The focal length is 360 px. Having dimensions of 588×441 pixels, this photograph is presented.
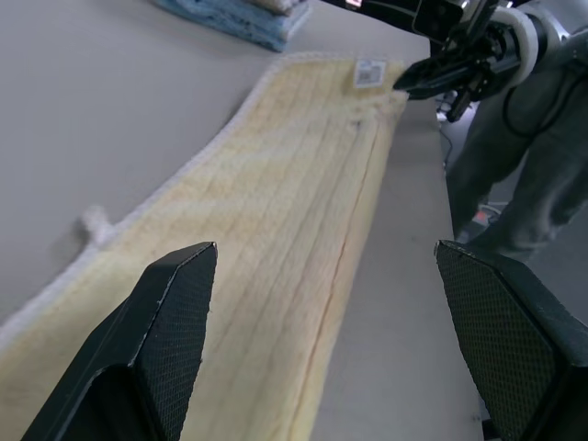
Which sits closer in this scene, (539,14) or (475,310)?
(475,310)

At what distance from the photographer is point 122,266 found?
0.534 ft

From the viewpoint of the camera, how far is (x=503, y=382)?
0.070 meters

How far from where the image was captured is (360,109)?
0.329 metres

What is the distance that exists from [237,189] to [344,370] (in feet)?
0.378

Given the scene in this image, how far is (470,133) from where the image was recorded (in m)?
0.921

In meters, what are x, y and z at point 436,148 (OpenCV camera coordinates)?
(0.133, -0.070, 0.332)

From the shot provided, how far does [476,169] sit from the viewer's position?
3.038ft

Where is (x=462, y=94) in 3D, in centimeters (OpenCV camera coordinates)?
(14.4, -11.0, 30.4)

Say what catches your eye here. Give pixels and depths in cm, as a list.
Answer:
- small white label [369,73]: 37.5 cm

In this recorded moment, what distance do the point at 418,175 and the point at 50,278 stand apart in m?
0.256

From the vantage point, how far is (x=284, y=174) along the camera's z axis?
238 millimetres

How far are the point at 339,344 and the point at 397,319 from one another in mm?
39

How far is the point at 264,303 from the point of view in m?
0.165

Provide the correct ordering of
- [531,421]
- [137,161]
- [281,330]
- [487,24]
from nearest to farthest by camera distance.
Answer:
[531,421]
[281,330]
[137,161]
[487,24]

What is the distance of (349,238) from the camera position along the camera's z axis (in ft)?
0.712

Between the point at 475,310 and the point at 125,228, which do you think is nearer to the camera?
the point at 475,310

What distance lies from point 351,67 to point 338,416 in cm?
34.0
